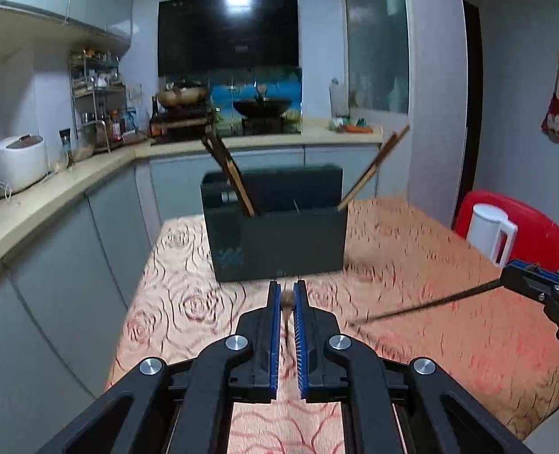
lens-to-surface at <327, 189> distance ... 42.1 cm
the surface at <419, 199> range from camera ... 109.0 cm
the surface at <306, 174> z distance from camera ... 40.6 cm
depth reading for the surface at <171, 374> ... 6.4 cm
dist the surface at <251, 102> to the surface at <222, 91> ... 45.7 cm
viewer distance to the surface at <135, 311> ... 35.9 cm
